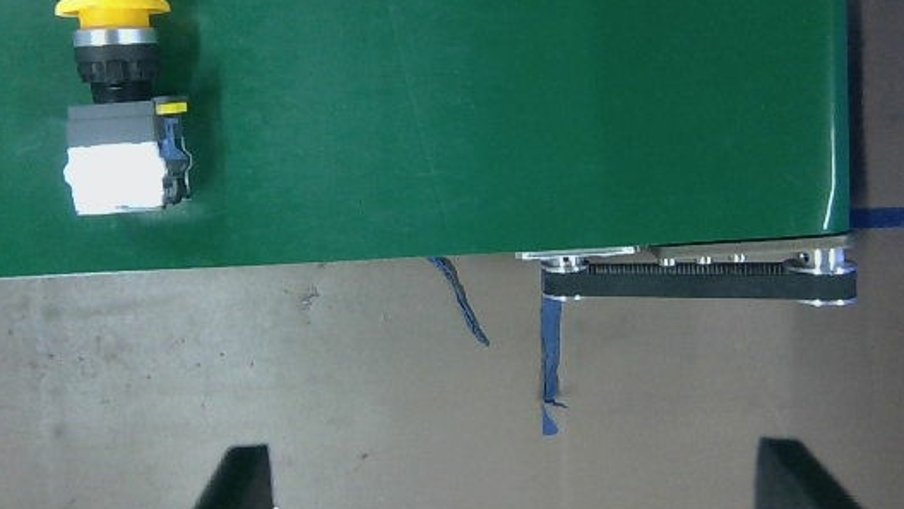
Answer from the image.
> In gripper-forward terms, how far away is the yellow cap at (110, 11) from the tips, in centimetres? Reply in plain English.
The fingertips would come level with the yellow cap at (110, 11) after a forward move of 14.2 centimetres.
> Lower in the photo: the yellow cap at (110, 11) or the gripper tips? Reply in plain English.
The gripper tips are lower in the photo.
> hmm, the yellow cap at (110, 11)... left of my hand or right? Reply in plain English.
Horizontally, the yellow cap at (110, 11) is offset from the gripper to the left.
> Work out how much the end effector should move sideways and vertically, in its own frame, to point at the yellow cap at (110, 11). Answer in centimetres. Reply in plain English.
The alignment correction needed for the yellow cap at (110, 11) in the end effector's frame is 13.6 centimetres left and 10.2 centimetres up.
